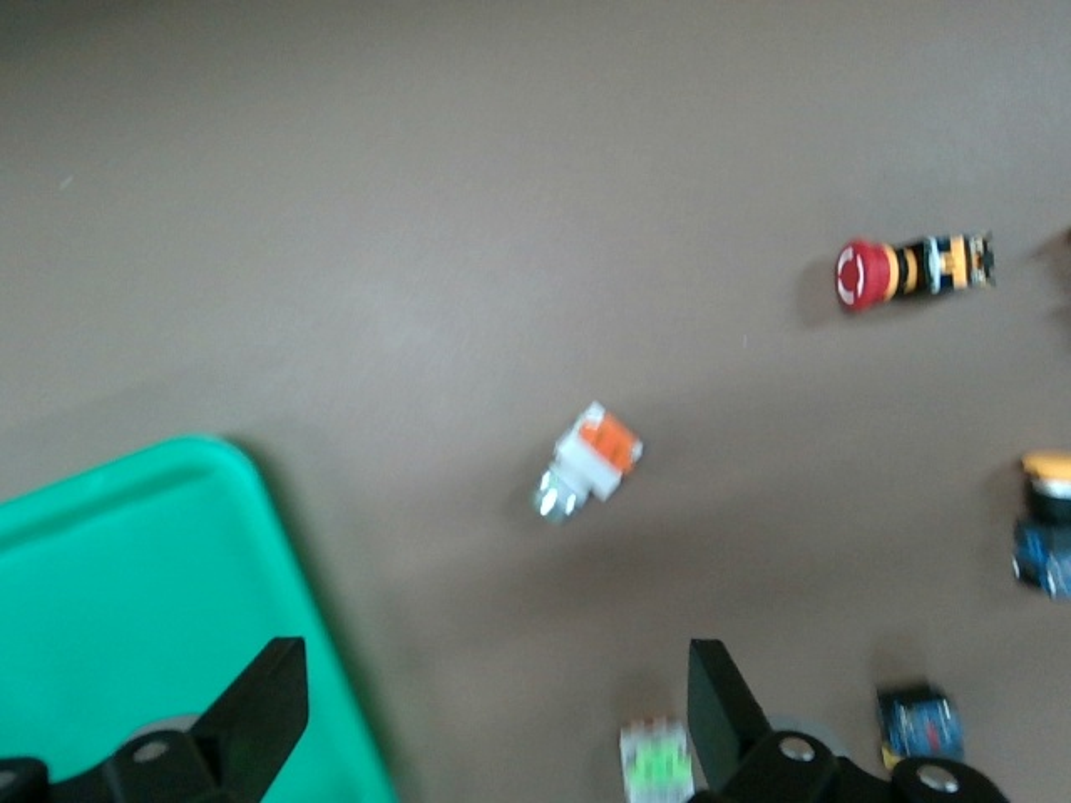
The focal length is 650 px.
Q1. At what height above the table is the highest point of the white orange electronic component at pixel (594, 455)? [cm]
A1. 2.5 centimetres.

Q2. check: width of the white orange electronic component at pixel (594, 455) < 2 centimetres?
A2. No.

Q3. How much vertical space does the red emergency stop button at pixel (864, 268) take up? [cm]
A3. 3.2 centimetres.

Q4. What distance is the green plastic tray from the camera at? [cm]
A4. 37.1 centimetres.

